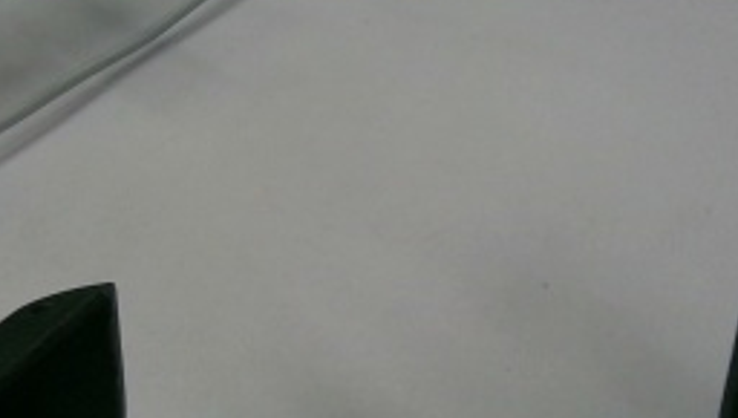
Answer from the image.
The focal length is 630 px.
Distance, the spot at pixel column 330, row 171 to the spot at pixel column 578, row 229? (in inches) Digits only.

3.8

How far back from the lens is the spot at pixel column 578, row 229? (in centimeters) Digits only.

19.5

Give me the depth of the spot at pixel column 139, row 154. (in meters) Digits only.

0.292

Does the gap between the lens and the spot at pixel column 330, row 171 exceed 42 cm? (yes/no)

no

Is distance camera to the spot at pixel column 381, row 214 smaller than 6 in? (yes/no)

no

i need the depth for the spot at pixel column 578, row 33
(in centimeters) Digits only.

26.3

